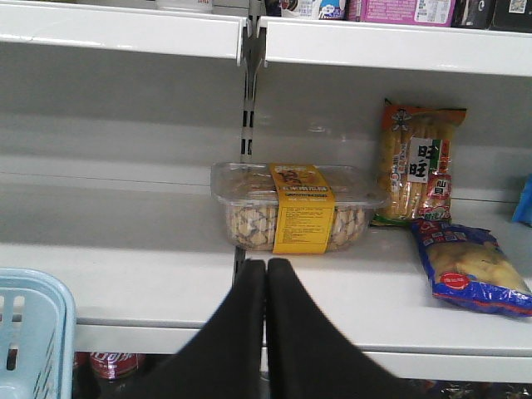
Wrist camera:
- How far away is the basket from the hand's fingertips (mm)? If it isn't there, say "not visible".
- 351 millimetres
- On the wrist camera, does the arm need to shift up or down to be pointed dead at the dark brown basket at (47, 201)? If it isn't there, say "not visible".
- not visible
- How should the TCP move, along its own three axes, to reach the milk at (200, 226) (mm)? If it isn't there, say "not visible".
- not visible
